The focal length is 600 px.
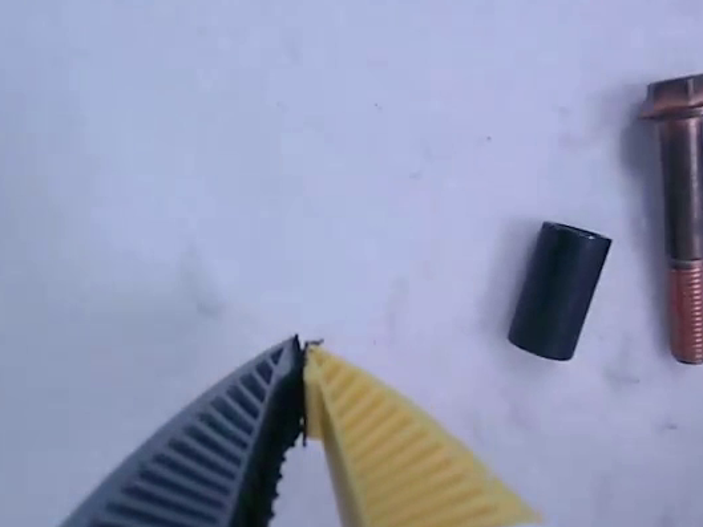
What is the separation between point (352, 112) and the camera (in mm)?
177

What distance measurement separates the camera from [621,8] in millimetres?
160

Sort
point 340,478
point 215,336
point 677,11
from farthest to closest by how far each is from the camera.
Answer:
1. point 215,336
2. point 677,11
3. point 340,478

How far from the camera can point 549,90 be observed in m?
0.166

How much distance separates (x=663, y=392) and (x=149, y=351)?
0.157 meters

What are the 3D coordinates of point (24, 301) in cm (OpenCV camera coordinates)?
(-11.2, 1.3, 20.7)

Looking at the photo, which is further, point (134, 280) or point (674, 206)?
point (134, 280)

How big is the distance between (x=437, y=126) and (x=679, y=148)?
6.3cm

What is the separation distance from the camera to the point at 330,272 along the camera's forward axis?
18.3 cm

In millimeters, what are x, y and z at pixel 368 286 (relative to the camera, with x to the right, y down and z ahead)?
(5, 7, 181)

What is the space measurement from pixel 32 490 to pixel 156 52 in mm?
158

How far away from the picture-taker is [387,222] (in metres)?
0.178

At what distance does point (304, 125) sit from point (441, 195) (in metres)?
0.046

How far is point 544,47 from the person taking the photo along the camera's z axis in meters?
0.165

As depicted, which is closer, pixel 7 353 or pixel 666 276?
pixel 666 276

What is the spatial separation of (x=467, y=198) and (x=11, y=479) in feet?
0.613

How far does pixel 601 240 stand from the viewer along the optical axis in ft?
0.530

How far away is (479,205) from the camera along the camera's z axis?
0.565 feet

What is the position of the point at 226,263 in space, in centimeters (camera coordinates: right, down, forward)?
(-4.0, 0.0, 19.0)

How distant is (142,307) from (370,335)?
7.6 centimetres

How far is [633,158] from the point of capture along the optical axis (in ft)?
0.535

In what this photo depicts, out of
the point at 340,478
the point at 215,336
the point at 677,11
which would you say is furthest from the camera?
the point at 215,336
